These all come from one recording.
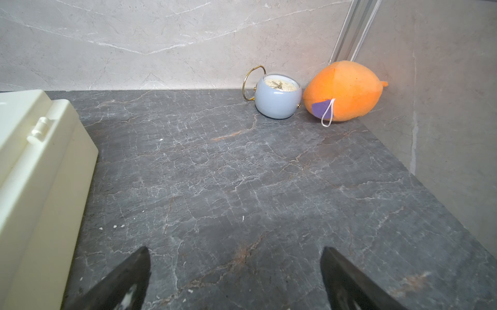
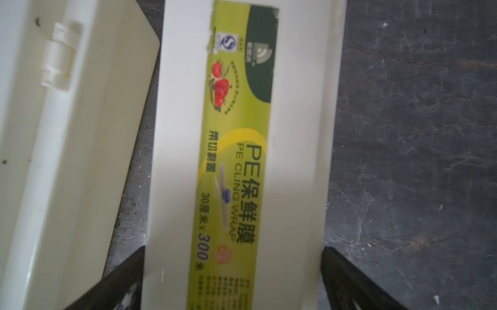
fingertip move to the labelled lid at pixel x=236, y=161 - 3 millimeters left, then 49 millimeters up, then 9 millimeters forward
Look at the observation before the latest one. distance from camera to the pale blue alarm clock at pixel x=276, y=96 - 302 millimeters
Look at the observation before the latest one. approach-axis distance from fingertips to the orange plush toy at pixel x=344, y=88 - 223 millimeters
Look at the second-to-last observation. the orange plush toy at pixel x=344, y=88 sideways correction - 157 millimeters right
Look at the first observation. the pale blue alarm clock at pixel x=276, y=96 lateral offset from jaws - 58 millimeters right
